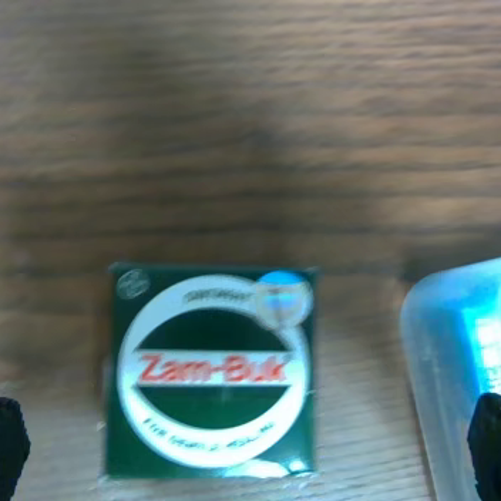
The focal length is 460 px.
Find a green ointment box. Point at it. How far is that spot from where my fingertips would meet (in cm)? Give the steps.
Where the fingertips would meet: pixel (231, 421), depth ≈ 9.5 cm
Green ointment box: pixel (209, 390), depth ≈ 13.7 cm
Forward = object depth − fingertip depth = 13.7 − 9.5 = 4.2 cm
Right of the fingertips ≈ -0.7 cm
Down from the fingertips ≈ 0.6 cm
Straight-line distance = √(forward² + right² + down²) = √(4.2² + (-0.7)² + 0.6²) = 4.3 cm
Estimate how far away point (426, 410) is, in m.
0.17
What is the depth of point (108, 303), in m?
0.16
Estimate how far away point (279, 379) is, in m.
0.14
